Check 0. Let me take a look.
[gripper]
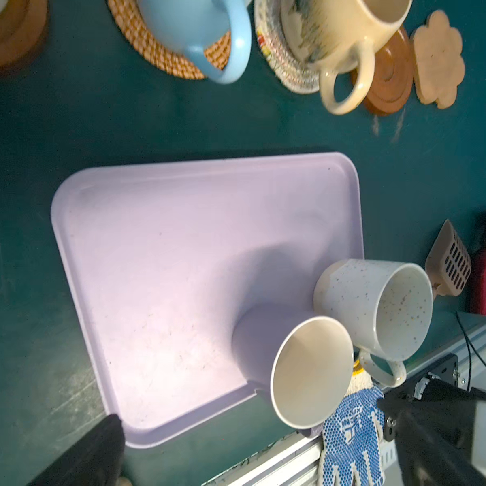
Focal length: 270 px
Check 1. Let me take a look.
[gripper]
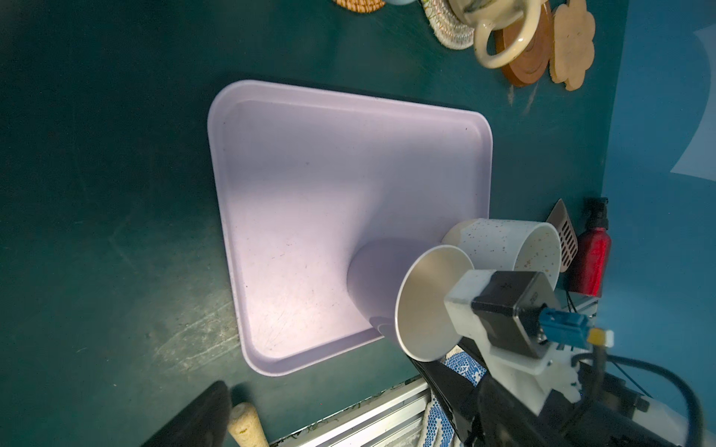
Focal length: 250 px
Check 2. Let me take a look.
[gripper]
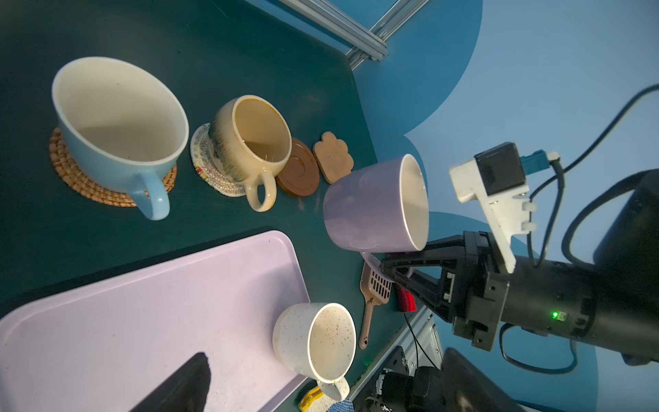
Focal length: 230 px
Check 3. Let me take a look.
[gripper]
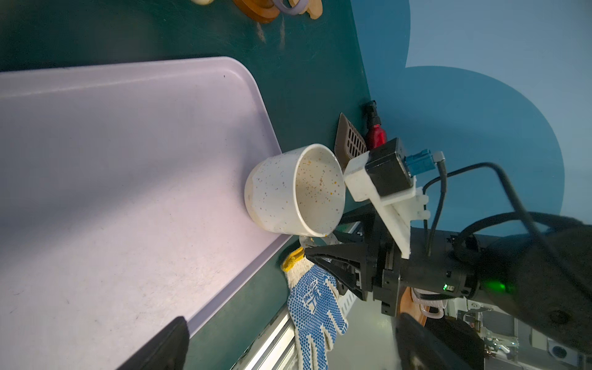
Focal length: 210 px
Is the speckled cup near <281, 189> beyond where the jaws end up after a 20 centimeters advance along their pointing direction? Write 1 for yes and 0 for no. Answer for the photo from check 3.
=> 0
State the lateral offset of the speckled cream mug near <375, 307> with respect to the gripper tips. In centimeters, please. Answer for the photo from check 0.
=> 10.5 centimeters to the right to line up with the speckled cream mug near <375, 307>.
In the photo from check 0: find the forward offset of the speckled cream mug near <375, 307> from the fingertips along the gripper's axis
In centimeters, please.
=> 13.6 centimeters or so.
